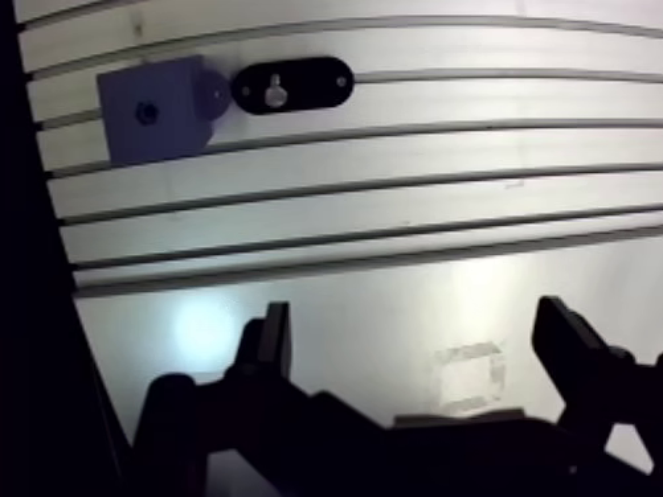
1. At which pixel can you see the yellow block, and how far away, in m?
I can't answer that: there isn't a yellow block in the photo.
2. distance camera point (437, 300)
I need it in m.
Roughly 0.517 meters from the viewpoint.
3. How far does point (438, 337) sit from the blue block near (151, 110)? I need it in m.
That's roughly 0.366 meters.
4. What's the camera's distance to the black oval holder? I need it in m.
Close to 0.419 meters.
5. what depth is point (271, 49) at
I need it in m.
Roughly 0.414 meters.
